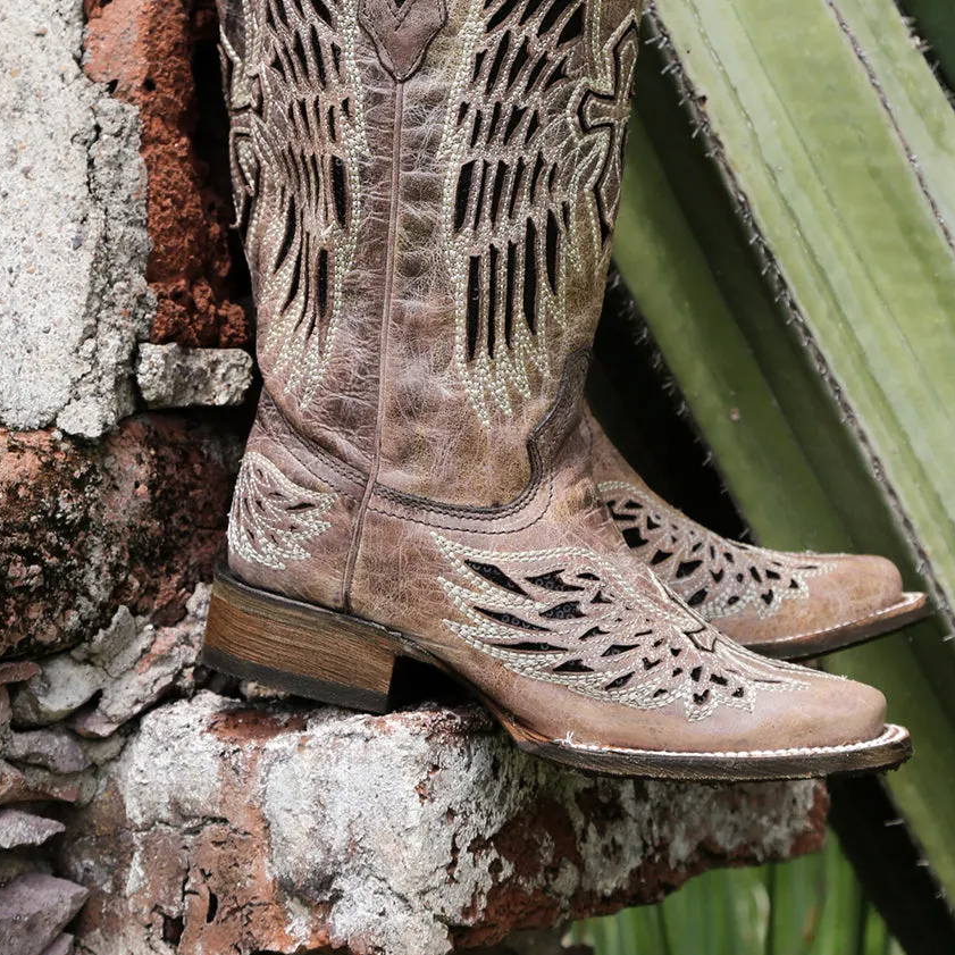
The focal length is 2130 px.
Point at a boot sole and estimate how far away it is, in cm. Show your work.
Position in the image: (368, 676)
Endpoints: (211, 629), (909, 756)
Span in the image = √((909 − 211)² + (756 − 629)²) = 709 px
Actual span ≈ 27.9 cm
Distance from the camera = focal length × actual span / span in the image = 2130 × 27.9 / 709 = 83.8 cm
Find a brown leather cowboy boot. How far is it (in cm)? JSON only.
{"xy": [458, 281], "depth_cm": 82.9}
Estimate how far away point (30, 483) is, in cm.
86.7
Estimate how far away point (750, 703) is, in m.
0.80
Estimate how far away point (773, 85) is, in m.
0.96
